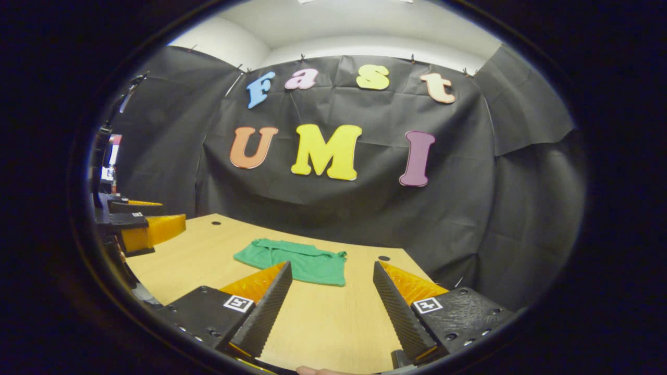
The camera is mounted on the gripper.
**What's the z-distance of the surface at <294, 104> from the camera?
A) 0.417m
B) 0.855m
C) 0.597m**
B) 0.855m

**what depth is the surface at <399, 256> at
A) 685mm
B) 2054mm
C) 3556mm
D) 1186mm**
A) 685mm

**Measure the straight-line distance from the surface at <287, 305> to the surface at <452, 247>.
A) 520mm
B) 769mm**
B) 769mm

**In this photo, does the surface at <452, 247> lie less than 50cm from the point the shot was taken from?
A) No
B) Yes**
A) No

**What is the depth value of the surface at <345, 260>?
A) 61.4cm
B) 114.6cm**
A) 61.4cm

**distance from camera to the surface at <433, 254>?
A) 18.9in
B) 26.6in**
B) 26.6in

